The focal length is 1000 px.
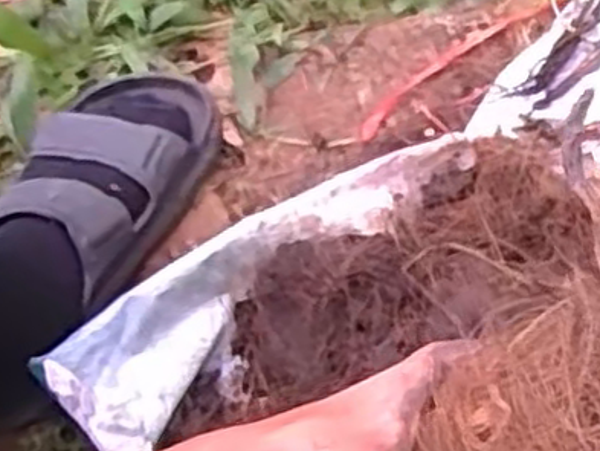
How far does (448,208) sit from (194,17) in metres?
0.24

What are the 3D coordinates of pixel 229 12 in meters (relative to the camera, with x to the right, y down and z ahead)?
(-0.049, -0.156, 0.753)

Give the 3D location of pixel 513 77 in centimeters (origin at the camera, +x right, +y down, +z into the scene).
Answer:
(15.3, -10.6, 70.5)

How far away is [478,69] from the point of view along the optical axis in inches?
28.89

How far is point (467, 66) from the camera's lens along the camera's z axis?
73.5cm

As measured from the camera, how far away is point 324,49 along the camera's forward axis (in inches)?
29.74

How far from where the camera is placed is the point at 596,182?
0.28 meters

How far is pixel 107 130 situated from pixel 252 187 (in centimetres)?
10.5

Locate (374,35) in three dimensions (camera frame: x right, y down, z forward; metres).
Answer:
(0.058, -0.142, 0.757)

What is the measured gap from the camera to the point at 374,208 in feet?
2.21

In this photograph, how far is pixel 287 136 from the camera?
72.7cm

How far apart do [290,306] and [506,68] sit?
236 millimetres

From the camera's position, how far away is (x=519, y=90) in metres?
0.70

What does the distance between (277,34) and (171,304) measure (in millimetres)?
219

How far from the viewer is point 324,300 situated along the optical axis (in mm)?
627

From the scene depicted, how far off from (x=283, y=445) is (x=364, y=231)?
0.33 m

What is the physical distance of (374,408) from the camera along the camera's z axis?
358 millimetres
